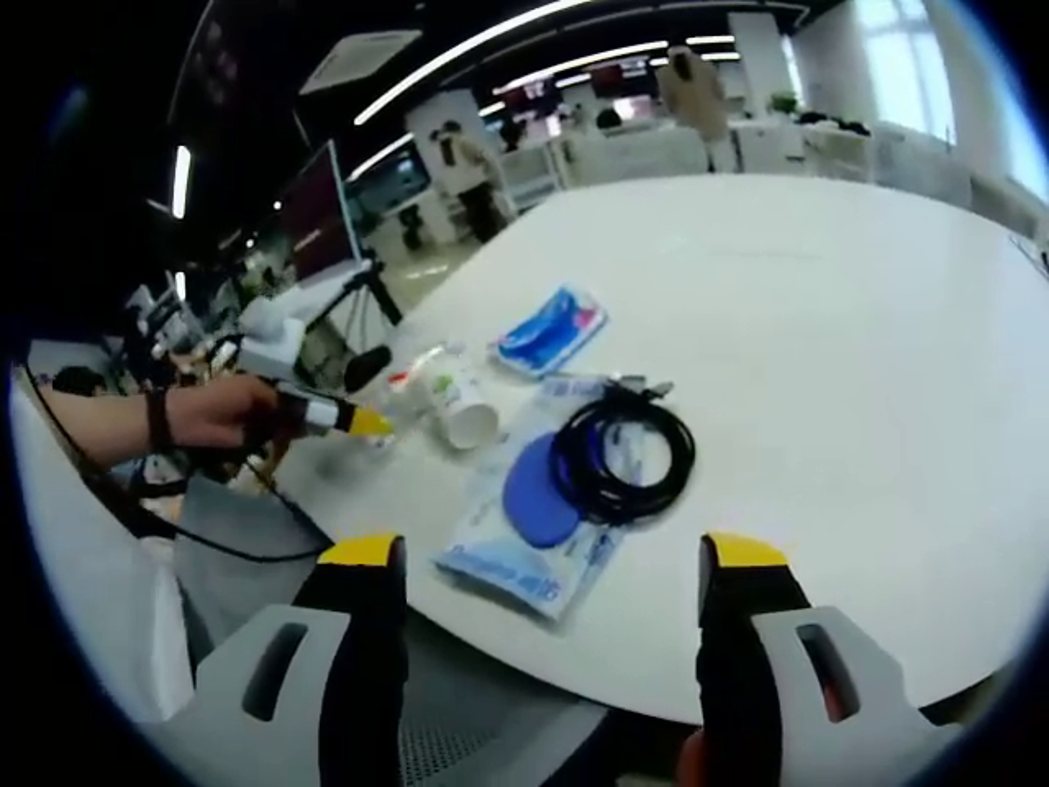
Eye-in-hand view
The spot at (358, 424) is 63 millimetres above the table.
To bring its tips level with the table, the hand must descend 110 millimetres.
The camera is 233 millimetres above the table.
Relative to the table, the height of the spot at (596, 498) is 16 millimetres.
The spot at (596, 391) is 19 millimetres above the table.
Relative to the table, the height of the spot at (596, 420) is 16 millimetres.
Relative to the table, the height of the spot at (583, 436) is 18 millimetres.
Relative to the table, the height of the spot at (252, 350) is 189 millimetres.
